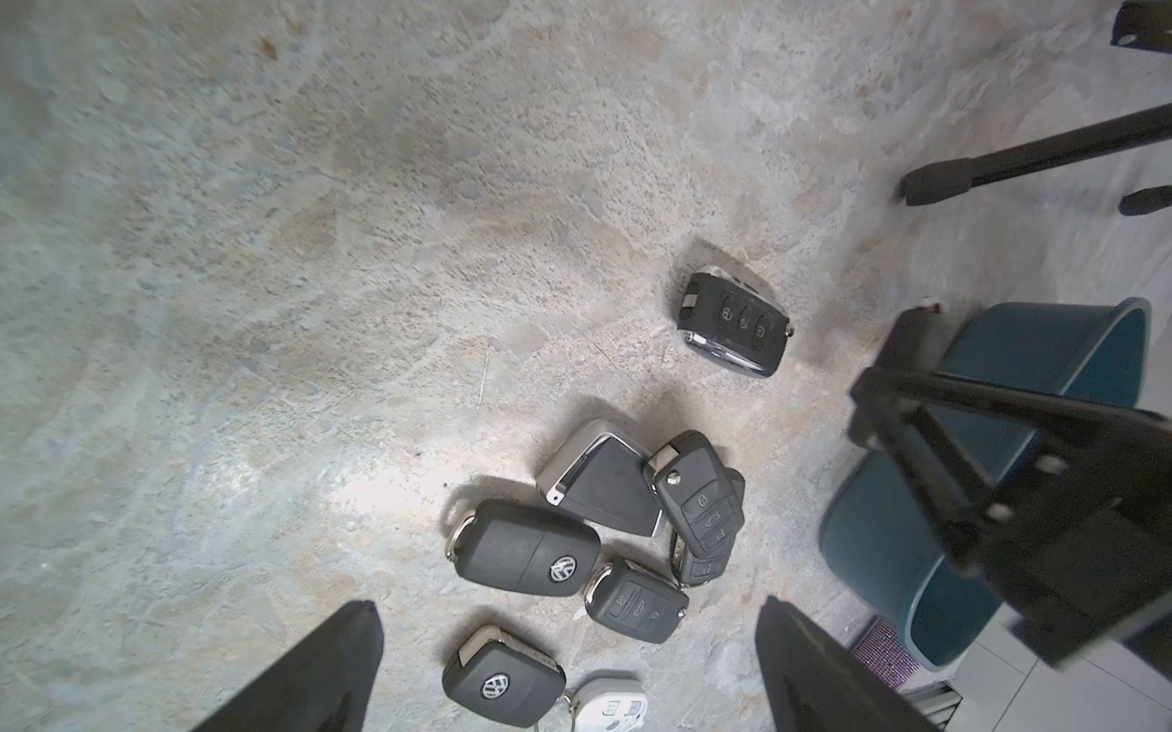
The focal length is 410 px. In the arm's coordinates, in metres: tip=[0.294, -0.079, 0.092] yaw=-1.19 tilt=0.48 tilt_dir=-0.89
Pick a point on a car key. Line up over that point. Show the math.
Car key: at (519, 547)
Going straight down, the gripper lands at: (480, 455)
Gap right in the image ≈ 0.009 m
Gap up in the image ≈ -0.034 m
Image right, in the arm's axes = (cos(yaw), sin(yaw)) = (cos(-1.19), sin(-1.19)) = (0.372, -0.928)
Image up, in the arm's axes = (-sin(yaw), cos(yaw)) = (0.928, 0.372)
Move = gap right * image right + gap up * image up = 0.009 * (0.372, -0.928) + (-0.034) * (0.928, 0.372) = (-0.028, -0.021) m
New position = tip + move = (0.294, -0.079) + (-0.028, -0.021) = (0.266, -0.100) m
Length of the move = sqrt((-0.028)^2 + (-0.021)^2) = 0.035 m
Lined up to begin with (within 0.02 m)? 0.035 >= 0.02, so no
